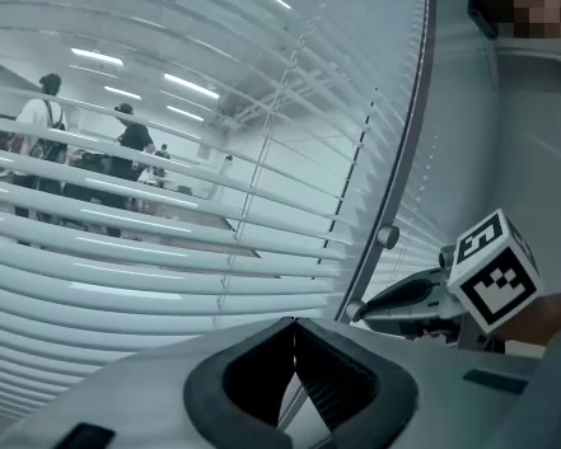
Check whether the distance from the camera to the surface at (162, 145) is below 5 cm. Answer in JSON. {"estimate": false}
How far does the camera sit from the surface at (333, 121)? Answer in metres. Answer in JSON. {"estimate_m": 0.172}
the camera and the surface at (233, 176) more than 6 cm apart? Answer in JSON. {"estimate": true}
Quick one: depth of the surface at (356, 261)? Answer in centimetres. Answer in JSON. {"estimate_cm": 22.7}
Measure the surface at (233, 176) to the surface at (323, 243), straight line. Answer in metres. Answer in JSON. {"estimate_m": 0.119}
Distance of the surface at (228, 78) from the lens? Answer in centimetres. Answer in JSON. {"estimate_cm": 11.9}
